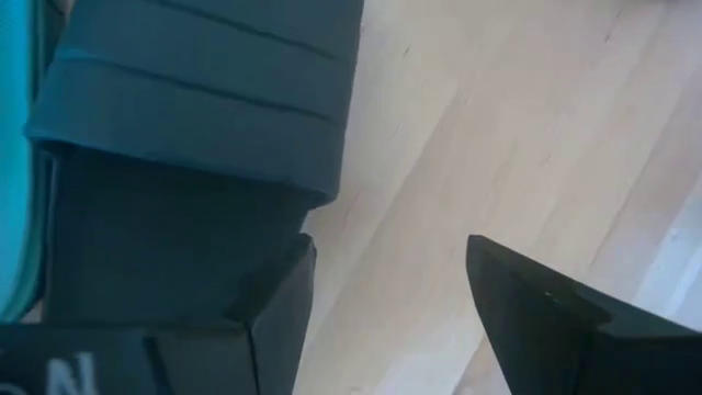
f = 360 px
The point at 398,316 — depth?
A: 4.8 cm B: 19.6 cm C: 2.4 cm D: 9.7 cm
B

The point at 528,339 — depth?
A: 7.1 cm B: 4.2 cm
A

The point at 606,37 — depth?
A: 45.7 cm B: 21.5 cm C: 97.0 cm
B

